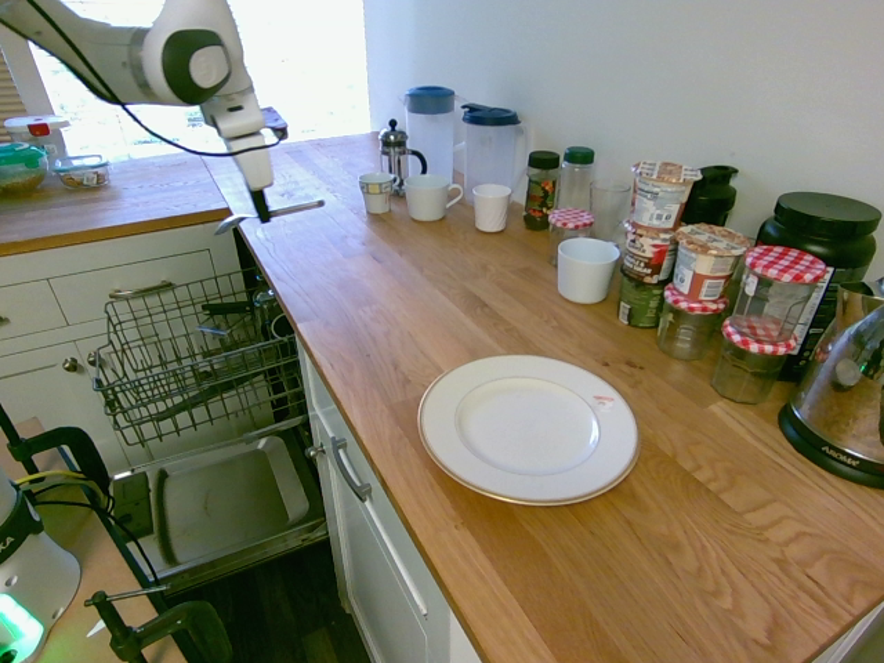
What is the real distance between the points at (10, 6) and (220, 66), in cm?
22.9
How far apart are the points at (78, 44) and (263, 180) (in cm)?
25.8
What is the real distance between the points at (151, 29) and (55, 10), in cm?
9.6
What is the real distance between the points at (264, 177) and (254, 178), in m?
0.014
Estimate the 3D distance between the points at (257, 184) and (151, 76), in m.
0.186
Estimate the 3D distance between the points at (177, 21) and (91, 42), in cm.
10.9
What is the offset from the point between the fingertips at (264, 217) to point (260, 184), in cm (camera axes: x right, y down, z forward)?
4.0, -2.0, -13.9
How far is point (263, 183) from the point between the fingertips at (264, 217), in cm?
14.7
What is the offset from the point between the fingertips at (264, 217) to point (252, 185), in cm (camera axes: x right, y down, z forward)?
2.9, -1.6, -14.3
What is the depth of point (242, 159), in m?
0.763
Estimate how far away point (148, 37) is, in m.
0.641
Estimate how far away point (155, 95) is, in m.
0.673
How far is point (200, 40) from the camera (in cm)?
66.3
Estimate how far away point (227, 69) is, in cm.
71.1
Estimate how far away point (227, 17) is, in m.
0.712
